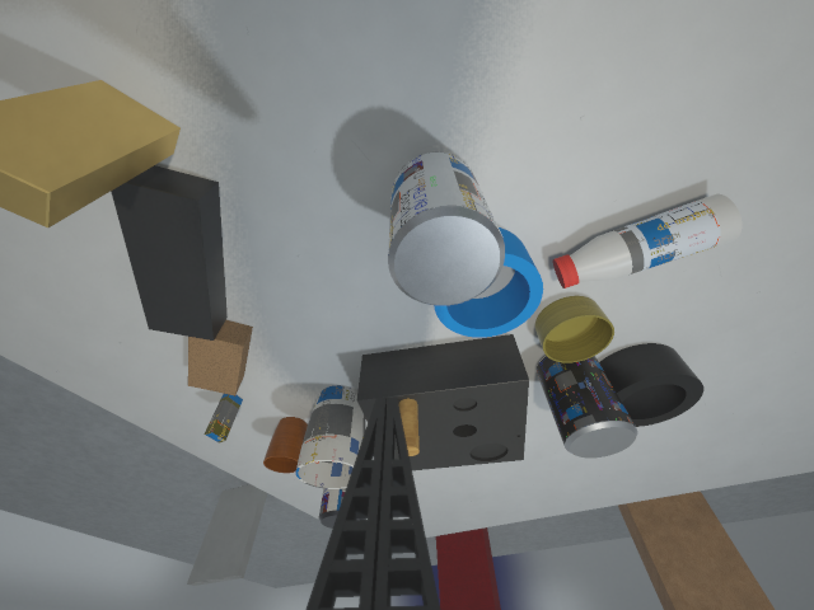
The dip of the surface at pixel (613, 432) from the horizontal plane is 2 degrees.
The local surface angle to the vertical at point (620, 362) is 0 degrees.
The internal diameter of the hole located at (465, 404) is 27 millimetres.
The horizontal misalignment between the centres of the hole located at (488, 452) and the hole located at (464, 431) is 69 millimetres.
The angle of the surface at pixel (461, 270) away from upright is 90 degrees.
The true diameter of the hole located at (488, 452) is 51 millimetres.
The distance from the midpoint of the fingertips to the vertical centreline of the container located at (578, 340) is 248 millimetres.
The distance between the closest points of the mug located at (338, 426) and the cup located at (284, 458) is 22 millimetres.
